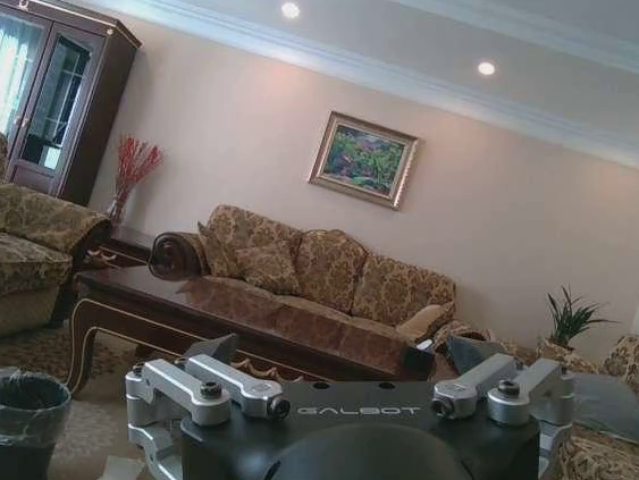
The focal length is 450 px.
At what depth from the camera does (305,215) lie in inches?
147.75

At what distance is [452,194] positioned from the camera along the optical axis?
12.177ft

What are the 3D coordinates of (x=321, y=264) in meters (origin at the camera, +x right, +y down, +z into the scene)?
(0.018, 0.193, 3.435)

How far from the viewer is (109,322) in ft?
5.661

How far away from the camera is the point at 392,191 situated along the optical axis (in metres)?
3.719

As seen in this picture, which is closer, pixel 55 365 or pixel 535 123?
pixel 55 365

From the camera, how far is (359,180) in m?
3.734

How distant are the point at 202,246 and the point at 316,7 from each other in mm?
1887

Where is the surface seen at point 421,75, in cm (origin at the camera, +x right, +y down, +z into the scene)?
(85.6, -138.0, 369.7)

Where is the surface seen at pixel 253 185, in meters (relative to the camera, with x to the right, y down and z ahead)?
(-0.558, -0.463, 3.770)

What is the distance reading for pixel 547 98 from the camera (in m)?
3.414

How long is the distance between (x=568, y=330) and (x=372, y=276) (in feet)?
5.145

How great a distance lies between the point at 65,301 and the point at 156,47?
245.6 centimetres

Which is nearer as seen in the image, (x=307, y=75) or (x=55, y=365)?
(x=55, y=365)

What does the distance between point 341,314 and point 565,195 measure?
2171mm

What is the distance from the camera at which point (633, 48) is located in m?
2.707

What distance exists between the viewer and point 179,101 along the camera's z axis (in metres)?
3.797

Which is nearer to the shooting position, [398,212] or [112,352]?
[112,352]

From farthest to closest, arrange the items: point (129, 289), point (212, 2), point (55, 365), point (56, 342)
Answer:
point (212, 2) → point (56, 342) → point (55, 365) → point (129, 289)

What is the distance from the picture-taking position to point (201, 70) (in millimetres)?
3796

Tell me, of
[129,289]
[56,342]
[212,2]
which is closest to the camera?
[129,289]

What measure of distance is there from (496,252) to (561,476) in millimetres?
2218

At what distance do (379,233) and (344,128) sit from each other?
0.930 m
